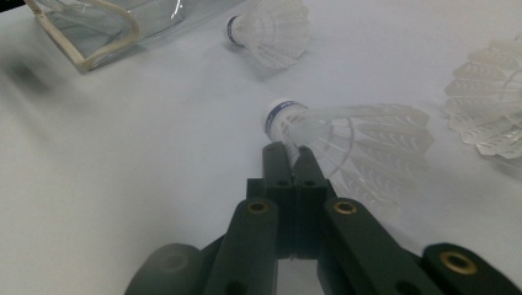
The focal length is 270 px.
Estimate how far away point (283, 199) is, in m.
0.08
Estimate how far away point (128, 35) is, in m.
0.27
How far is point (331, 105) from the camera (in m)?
0.20
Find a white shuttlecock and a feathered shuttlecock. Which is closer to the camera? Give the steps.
White shuttlecock: pixel (269, 30), depth ≈ 23.3 cm
Feathered shuttlecock: pixel (483, 107), depth ≈ 17.4 cm
Compare the depths: 17.4 < 23.3
Closer: feathered shuttlecock
